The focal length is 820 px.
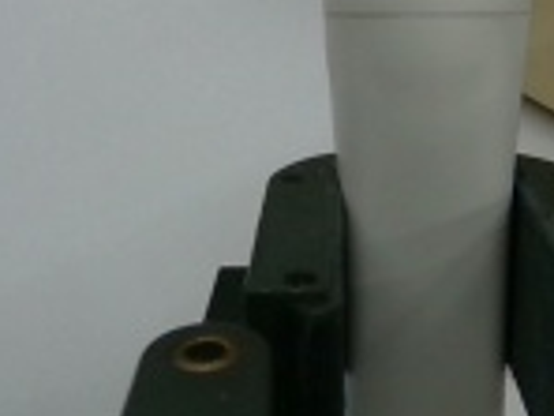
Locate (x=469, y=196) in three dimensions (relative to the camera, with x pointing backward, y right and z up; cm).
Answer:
(-8.9, 2.2, 0.1)

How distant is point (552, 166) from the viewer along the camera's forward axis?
9.6 centimetres

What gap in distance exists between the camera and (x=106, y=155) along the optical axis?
0.26 m

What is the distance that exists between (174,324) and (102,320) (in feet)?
0.06

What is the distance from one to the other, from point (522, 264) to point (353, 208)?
0.067 feet

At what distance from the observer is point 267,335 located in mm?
76

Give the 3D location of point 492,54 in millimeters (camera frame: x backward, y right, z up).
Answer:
(-85, 23, 17)

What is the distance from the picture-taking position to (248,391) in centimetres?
6.6

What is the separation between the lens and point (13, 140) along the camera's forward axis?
0.27 metres

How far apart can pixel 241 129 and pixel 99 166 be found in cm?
4.6

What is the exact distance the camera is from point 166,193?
0.25 m

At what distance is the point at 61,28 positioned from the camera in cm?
31.3

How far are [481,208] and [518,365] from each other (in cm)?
2.0

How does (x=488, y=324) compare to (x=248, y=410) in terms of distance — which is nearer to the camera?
(x=248, y=410)

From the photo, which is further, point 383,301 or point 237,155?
point 237,155

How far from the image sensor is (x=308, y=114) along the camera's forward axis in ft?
0.89

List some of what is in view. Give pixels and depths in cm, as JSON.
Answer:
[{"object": "white tube", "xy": [424, 185], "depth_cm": 8.8}]
